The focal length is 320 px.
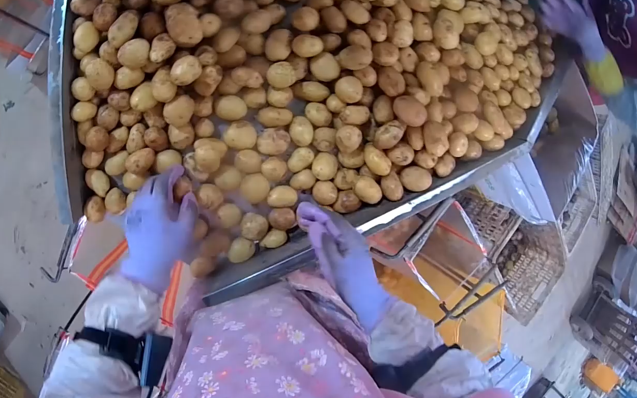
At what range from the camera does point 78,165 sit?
1.272ft

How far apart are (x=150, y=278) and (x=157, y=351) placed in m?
0.090

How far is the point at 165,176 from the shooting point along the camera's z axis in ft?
1.215

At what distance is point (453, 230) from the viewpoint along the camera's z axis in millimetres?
945

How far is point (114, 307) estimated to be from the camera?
0.936 ft

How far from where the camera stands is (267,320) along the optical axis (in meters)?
0.328

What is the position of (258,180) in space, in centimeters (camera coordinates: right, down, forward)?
(-9.0, -2.8, 47.5)

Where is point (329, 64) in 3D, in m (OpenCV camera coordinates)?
(0.022, -0.198, 0.440)

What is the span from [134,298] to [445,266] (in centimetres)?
89.9

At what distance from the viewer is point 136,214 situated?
1.146ft

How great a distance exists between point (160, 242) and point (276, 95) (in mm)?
262

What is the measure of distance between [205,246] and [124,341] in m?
0.219

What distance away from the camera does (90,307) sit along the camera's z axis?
27.5cm

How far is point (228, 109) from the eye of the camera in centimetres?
43.1

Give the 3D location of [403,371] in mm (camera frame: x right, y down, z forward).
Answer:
(113, 206, 344)

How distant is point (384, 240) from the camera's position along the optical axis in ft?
3.796

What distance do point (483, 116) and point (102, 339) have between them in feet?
2.264

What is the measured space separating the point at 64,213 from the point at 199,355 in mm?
297
